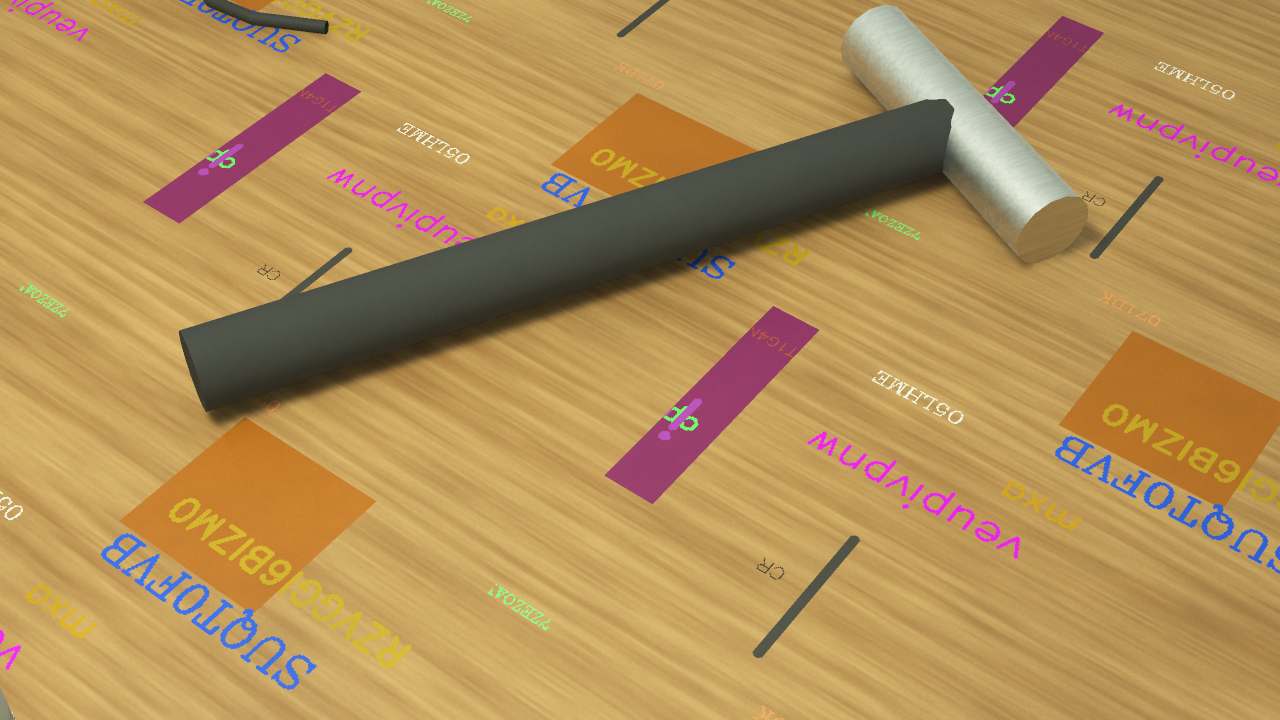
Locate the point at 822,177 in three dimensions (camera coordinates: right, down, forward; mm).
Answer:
(58, -58, 575)

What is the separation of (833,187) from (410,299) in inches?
5.59

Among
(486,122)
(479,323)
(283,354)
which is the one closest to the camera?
(283,354)

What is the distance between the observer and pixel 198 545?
19.61 inches

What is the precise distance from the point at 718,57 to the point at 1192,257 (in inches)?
7.13

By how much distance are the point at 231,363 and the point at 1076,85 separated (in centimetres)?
31.5

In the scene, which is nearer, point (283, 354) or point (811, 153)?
point (283, 354)

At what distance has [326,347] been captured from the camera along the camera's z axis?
526 millimetres

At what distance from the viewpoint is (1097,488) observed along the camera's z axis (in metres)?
0.516

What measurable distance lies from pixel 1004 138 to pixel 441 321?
0.190 m

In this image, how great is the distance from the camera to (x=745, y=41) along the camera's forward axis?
2.156 ft

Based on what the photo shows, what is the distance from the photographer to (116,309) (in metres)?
0.560

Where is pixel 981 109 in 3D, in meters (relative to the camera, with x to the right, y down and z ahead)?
(0.111, -0.082, 0.590)

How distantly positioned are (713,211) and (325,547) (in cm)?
16.1

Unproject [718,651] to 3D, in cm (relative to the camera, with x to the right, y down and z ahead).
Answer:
(2.1, 7.7, 47.6)

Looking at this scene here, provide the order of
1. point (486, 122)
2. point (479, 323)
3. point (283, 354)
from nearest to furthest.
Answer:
point (283, 354) < point (479, 323) < point (486, 122)

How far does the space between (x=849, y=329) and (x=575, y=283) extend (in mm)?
86

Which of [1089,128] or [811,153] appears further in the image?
[1089,128]

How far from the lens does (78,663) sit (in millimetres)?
471

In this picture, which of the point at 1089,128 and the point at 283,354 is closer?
the point at 283,354

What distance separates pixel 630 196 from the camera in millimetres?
561

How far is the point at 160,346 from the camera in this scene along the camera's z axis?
0.549 meters

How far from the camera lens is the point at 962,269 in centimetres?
57.7
